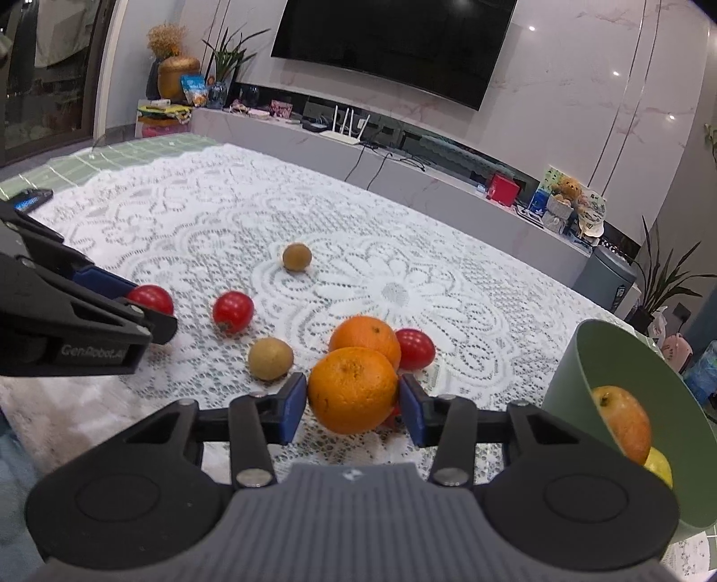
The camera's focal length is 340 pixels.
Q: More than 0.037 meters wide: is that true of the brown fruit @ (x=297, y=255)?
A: No
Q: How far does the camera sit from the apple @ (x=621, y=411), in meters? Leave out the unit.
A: 0.132
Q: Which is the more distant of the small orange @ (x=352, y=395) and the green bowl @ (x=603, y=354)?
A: green bowl
